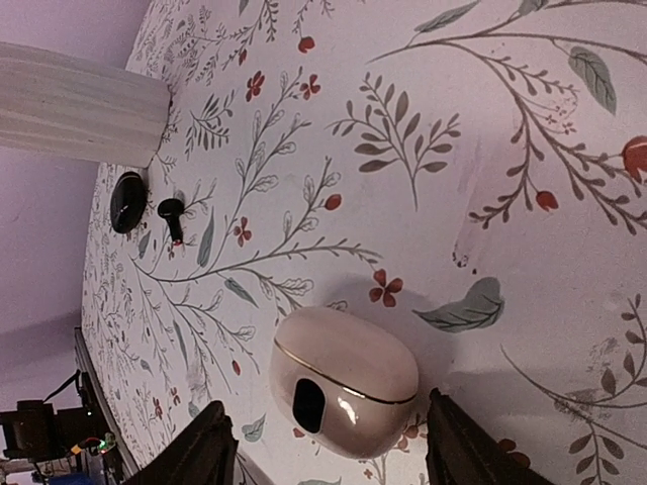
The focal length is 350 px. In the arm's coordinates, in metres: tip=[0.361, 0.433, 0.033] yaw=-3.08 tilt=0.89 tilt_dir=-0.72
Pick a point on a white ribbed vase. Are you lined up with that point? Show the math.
White ribbed vase: at (66, 106)
Going straight down, the gripper lands at: (329, 417)
Error right in the image ≈ -0.185 m
Error up in the image ≈ 0.164 m
Image right, in the arm's axes = (cos(yaw), sin(yaw)) = (cos(-3.08), sin(-3.08)) = (-0.998, -0.062)
Image up, in the arm's axes = (-sin(yaw), cos(yaw)) = (0.062, -0.998)
Move = error right × image right + error up × image up = -0.185 × (-0.998, -0.062) + 0.164 × (0.062, -0.998) = (0.195, -0.152) m
New position = tip + move = (0.361, 0.433) + (0.195, -0.152) = (0.556, 0.281) m
Length of the move = √(0.195² + (-0.152)²) = 0.247 m
Lined up (within 0.02 m)? 0.247 ≥ 0.02, so no
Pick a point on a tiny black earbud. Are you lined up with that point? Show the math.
Tiny black earbud: at (172, 207)
Going straight down, the gripper lands at: (329, 417)
Error right in the image ≈ -0.143 m
Error up in the image ≈ 0.091 m
Image right, in the arm's axes = (cos(yaw), sin(yaw)) = (cos(-3.08), sin(-3.08)) = (-0.998, -0.062)
Image up, in the arm's axes = (-sin(yaw), cos(yaw)) = (0.062, -0.998)
Move = error right × image right + error up × image up = -0.143 × (-0.998, -0.062) + 0.091 × (0.062, -0.998) = (0.148, -0.082) m
New position = tip + move = (0.361, 0.433) + (0.148, -0.082) = (0.509, 0.351) m
Length of the move = √(0.148² + (-0.082)²) = 0.169 m
Lined up (within 0.02 m)? 0.169 ≥ 0.02, so no
